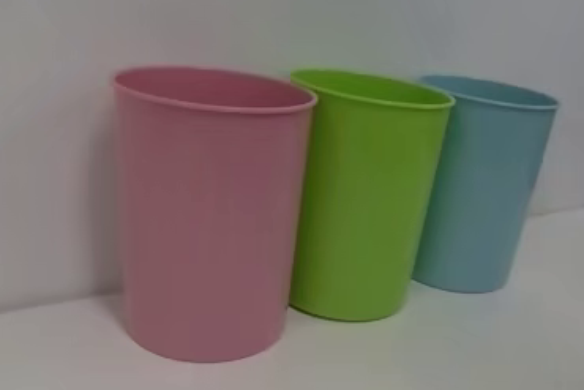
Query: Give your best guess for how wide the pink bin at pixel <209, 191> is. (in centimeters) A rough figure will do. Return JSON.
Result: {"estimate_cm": 13}
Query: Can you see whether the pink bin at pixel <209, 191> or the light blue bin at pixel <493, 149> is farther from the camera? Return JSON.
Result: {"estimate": "light blue bin"}
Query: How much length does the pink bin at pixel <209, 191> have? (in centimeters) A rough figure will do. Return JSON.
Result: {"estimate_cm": 25}
